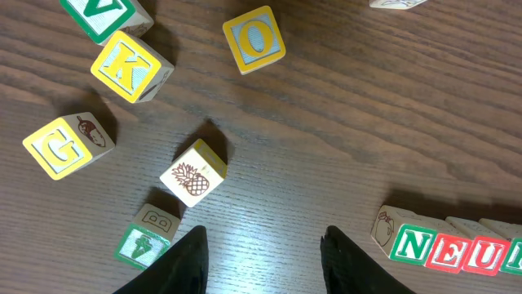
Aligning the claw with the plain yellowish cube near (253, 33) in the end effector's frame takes 0.005 metres to the left and 0.064 metres up.
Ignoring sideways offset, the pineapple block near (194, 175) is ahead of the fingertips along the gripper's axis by 0.071 metres.
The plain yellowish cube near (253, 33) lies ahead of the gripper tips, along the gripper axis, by 0.093 metres.
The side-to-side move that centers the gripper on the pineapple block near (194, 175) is 0.042 metres to the left.
